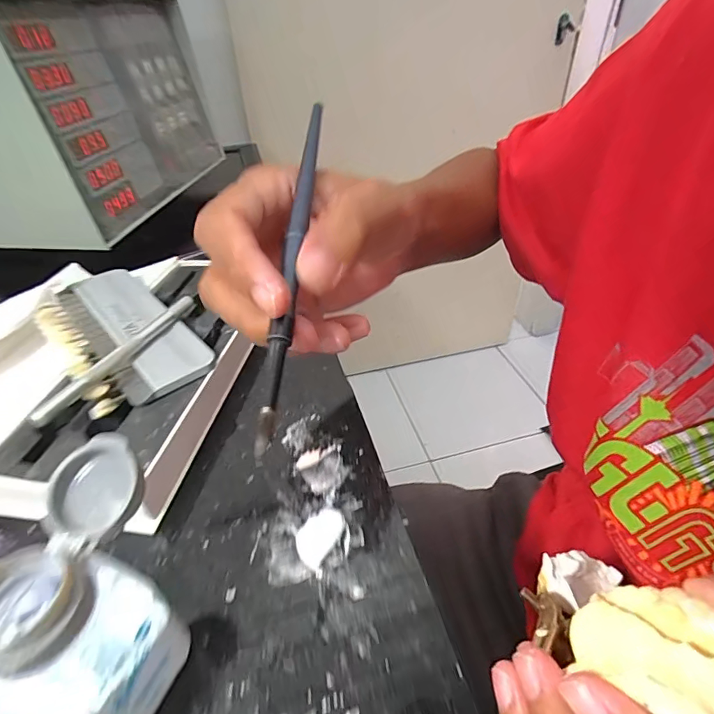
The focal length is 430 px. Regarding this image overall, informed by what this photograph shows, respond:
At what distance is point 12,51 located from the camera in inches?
13.27

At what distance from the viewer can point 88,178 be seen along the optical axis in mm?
404

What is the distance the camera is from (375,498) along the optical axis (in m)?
0.20

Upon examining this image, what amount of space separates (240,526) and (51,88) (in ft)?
1.34

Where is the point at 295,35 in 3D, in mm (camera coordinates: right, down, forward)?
(-113, -592, 793)

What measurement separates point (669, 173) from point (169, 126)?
533 millimetres

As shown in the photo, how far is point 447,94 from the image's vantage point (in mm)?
1014

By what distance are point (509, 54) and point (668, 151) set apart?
0.96 meters

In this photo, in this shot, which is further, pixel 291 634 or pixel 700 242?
pixel 700 242

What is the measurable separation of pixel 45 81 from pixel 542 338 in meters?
1.46

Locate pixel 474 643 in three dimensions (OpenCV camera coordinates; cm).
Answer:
(8.6, 21.1, 31.6)

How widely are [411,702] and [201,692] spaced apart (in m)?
0.07

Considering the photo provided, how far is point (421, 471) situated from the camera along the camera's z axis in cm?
112.6

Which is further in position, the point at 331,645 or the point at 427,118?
the point at 427,118

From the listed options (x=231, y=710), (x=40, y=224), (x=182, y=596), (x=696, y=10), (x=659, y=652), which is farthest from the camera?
(x=40, y=224)

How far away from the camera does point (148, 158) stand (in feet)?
1.59

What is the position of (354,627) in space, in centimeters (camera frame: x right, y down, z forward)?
(-0.1, 10.2, 16.3)

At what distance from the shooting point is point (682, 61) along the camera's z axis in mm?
205

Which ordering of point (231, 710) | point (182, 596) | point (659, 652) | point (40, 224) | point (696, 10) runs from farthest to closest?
point (40, 224) → point (696, 10) → point (182, 596) → point (231, 710) → point (659, 652)

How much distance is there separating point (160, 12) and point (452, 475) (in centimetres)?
106.9

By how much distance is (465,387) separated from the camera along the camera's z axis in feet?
4.95

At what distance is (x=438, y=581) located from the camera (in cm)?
35.8

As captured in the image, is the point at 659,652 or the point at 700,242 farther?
the point at 700,242
